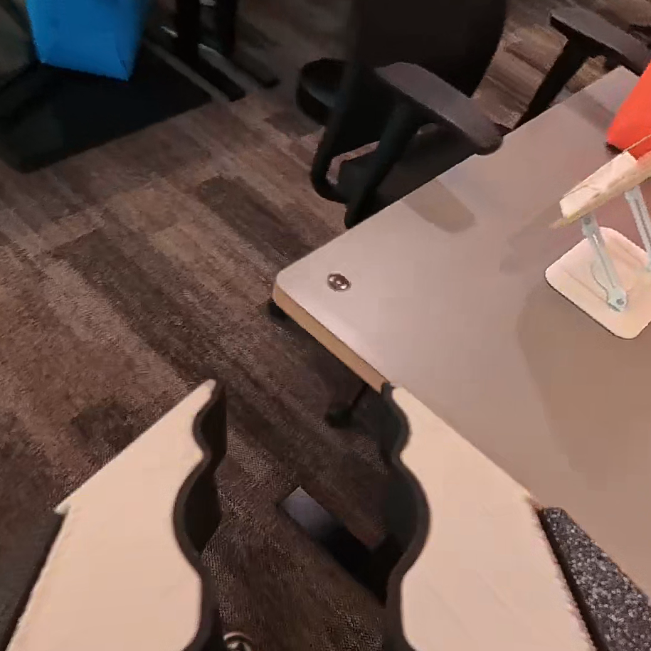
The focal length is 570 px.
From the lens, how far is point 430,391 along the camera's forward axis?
732 millimetres

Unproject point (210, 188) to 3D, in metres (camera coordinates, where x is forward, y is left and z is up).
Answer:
(2.020, 0.388, 0.415)

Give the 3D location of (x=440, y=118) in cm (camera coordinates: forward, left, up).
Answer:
(96.8, -17.3, 29.6)

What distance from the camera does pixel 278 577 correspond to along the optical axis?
46.38 inches

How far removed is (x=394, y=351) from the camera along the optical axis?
2.513ft

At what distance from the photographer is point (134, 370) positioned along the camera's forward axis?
57.87 inches

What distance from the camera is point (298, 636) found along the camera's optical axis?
110.1cm

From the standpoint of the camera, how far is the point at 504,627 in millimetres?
68

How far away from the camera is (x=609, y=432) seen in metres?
0.754

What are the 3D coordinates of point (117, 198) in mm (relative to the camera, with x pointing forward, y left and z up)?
(1891, 653, 362)

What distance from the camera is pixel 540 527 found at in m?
0.086

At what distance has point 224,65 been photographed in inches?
99.53
